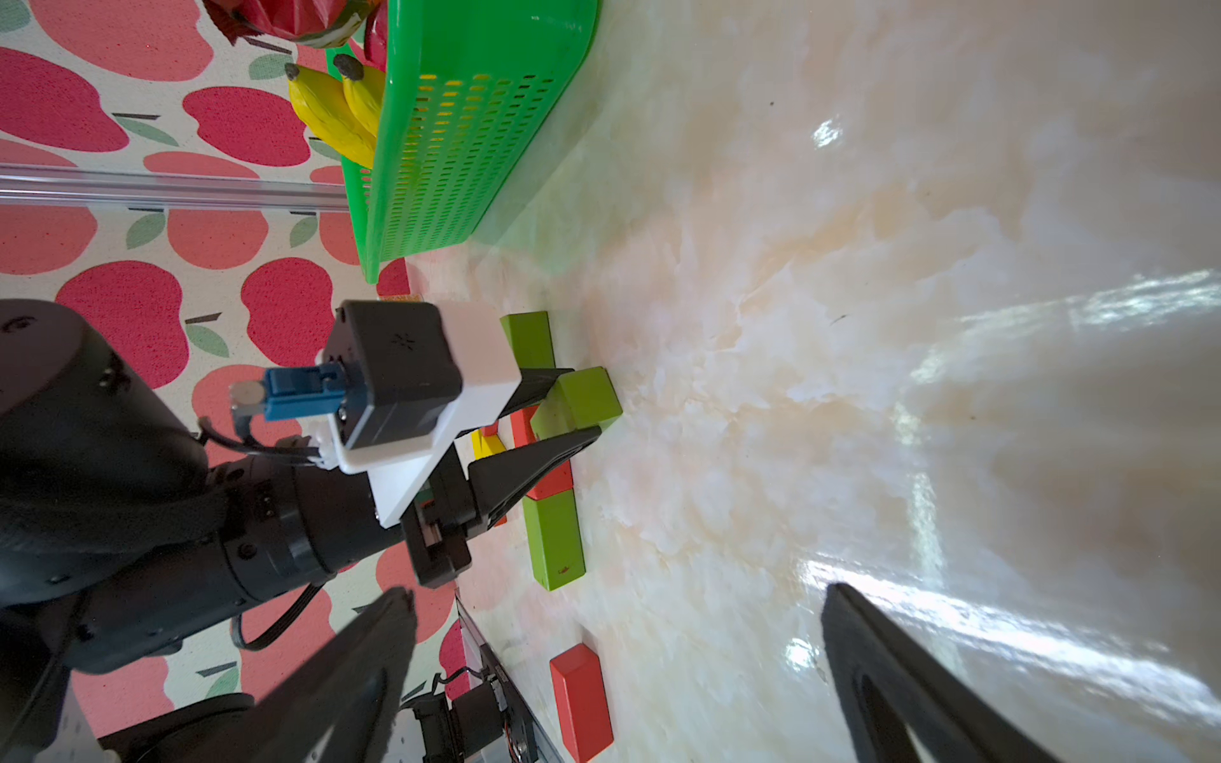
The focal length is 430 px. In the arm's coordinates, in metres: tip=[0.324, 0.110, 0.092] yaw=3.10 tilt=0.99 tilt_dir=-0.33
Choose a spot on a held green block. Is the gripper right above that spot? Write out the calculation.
Held green block: at (585, 397)
Going straight down, the gripper lands at: (832, 499)
Offset right in the picture ≈ -0.131 m
Offset up in the picture ≈ 0.005 m
Picture right, in the arm's axes = (cos(yaw), sin(yaw)) = (cos(3.10), sin(3.10)) = (-0.999, 0.042)
Picture up, in the arm's axes = (-sin(yaw), cos(yaw)) = (-0.042, -0.999)
Move = offset right × picture right + offset up × picture up = -0.131 × (-0.999, 0.042) + 0.005 × (-0.042, -0.999) = (0.131, -0.010) m
New position = tip + move = (0.324, 0.110) + (0.131, -0.010) = (0.455, 0.100) m
Length of the move = √(0.131² + (-0.010)²) = 0.131 m
Lined up (within 0.02 m)? 0.131 ≥ 0.02, so no
